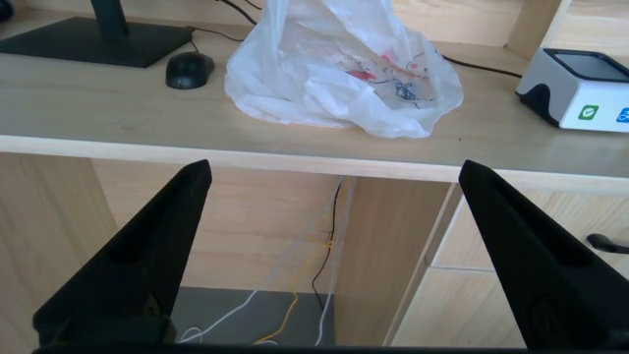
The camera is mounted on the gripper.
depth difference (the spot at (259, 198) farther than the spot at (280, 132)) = 22.0 inches
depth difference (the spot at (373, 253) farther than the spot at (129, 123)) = 12.1 inches
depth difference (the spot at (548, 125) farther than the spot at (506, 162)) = 3.0 inches
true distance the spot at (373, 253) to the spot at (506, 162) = 14.3 inches
